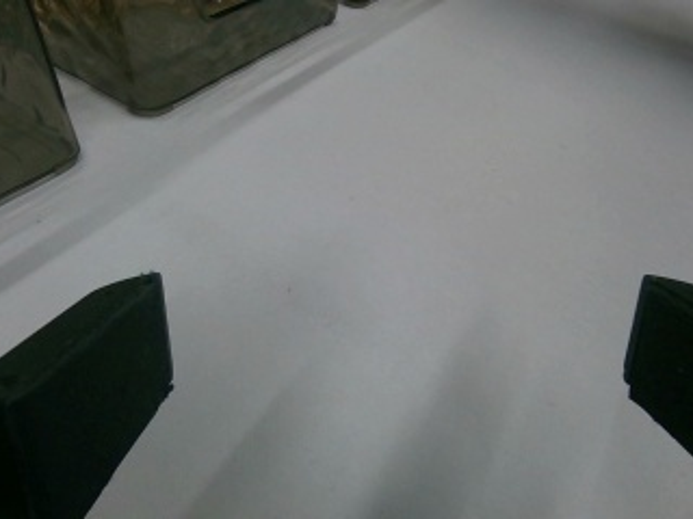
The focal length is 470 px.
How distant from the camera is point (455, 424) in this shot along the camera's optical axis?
0.445ft

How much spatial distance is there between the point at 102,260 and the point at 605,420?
0.548 ft

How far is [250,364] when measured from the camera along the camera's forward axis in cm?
13.8

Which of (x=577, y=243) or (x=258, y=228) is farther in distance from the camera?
(x=577, y=243)

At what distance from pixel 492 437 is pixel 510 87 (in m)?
0.21

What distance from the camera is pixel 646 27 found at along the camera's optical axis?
0.36m

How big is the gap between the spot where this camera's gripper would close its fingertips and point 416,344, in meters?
0.04

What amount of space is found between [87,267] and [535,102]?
237 mm

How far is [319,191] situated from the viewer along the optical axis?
0.619ft

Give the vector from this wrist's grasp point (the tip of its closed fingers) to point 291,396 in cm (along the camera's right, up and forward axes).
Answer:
(-2.7, -3.2, 2.0)

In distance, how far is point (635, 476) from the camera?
13.3 centimetres

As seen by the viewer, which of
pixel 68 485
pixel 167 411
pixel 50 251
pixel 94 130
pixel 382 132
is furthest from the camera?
pixel 382 132

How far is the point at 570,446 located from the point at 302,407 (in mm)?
80

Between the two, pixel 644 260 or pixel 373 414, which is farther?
pixel 644 260

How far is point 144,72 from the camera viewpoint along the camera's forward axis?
18.8cm

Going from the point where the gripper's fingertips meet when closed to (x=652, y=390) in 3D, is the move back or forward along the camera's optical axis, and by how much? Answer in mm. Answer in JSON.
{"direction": "back", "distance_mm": 36}

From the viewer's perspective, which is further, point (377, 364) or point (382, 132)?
point (382, 132)

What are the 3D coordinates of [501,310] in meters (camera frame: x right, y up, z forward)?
(0.054, -0.018, 0.164)

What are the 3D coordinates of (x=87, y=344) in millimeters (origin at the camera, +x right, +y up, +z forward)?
(-36, -12, 65)

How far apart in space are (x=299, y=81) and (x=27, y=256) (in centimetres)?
14.7

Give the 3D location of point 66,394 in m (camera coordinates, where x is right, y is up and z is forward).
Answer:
(-0.036, -0.018, 0.061)

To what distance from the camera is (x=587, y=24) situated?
1.143ft

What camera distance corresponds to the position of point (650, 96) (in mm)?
290

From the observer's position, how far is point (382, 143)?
0.21m

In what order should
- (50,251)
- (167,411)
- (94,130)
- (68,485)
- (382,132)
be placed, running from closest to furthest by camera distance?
(68,485) → (167,411) → (50,251) → (94,130) → (382,132)

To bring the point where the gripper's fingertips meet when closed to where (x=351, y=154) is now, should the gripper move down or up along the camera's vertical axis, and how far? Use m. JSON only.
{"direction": "up", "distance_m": 0.053}

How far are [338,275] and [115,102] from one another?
128mm
